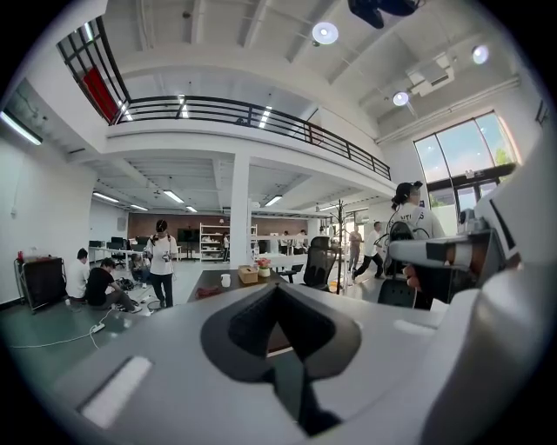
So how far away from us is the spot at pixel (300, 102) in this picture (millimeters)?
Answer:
I'd say 3148 millimeters.
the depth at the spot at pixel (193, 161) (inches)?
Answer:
82.1 inches or so.
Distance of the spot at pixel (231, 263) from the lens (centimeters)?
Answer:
Somewhere near 154.3 centimeters.
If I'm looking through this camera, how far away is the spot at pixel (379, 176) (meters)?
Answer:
Around 2.919 meters.
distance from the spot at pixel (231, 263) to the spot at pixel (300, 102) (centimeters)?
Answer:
It's about 466.9 centimeters.
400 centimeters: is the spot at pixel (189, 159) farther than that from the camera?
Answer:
No
